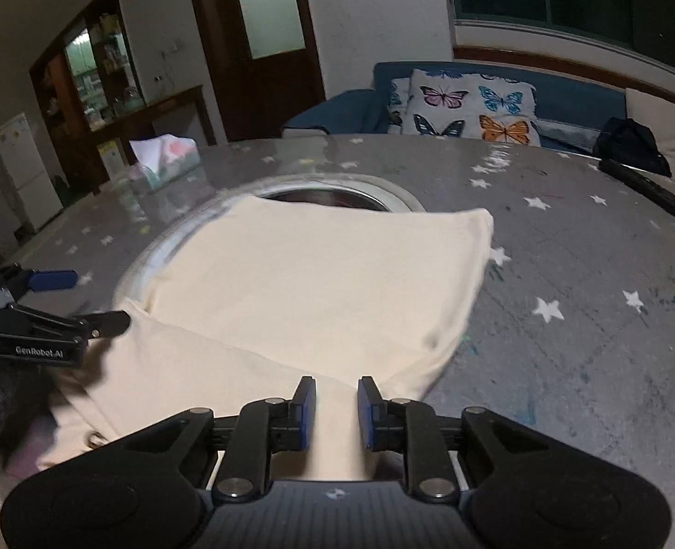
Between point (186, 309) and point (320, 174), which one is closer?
point (186, 309)

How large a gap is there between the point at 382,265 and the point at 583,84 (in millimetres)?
1740

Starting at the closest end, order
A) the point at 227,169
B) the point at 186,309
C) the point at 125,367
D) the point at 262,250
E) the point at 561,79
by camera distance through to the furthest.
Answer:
the point at 125,367
the point at 186,309
the point at 262,250
the point at 227,169
the point at 561,79

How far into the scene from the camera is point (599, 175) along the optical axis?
0.365 meters

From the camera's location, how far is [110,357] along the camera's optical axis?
20.7cm

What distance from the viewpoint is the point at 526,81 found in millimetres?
1268

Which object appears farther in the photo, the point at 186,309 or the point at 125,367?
the point at 186,309

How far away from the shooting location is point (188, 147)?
0.554 metres

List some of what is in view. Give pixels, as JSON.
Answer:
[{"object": "black remote", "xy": [642, 188]}]

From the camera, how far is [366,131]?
1470 mm

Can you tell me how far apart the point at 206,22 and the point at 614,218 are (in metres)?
2.577

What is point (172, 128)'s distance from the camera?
2.414 metres

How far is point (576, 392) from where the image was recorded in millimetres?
151

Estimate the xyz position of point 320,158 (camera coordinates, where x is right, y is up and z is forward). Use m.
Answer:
(-0.025, 0.172, 0.488)

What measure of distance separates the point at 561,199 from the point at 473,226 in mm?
153

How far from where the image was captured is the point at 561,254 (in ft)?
0.806

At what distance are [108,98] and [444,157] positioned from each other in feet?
11.442

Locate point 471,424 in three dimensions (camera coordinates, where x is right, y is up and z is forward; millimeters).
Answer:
(34, -37, 77)
